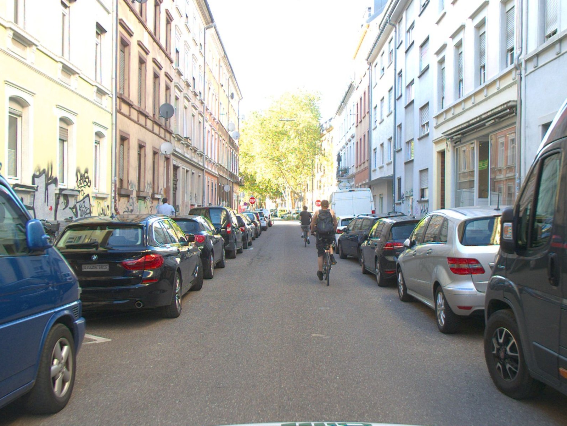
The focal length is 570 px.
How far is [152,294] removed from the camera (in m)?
7.63

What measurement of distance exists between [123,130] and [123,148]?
2.68ft

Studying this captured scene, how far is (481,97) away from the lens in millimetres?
17564

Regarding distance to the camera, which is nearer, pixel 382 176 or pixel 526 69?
pixel 526 69

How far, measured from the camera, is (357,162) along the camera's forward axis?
159 feet

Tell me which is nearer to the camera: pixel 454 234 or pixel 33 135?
pixel 454 234

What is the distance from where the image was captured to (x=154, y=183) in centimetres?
2580

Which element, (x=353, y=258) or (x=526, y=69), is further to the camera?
(x=353, y=258)

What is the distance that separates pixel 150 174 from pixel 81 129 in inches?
327

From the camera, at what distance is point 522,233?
4.41 m

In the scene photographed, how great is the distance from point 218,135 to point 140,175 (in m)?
26.1

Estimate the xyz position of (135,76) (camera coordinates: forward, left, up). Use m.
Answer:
(22.32, 5.74, 5.03)

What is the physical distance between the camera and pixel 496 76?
631 inches

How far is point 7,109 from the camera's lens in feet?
40.1

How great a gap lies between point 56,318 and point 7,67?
9616 millimetres

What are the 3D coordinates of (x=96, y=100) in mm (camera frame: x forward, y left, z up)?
(17878, 5799, 3332)

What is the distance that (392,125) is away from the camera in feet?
106

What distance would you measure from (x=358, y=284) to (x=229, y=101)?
159 ft

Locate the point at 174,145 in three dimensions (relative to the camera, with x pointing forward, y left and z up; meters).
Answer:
(30.21, 5.72, 3.40)

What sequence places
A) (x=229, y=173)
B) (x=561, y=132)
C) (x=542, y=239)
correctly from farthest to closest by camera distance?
(x=229, y=173)
(x=542, y=239)
(x=561, y=132)

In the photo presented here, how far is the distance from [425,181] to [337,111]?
3901 cm

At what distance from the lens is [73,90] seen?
1591 centimetres

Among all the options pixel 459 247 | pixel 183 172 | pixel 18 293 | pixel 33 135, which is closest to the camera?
pixel 18 293
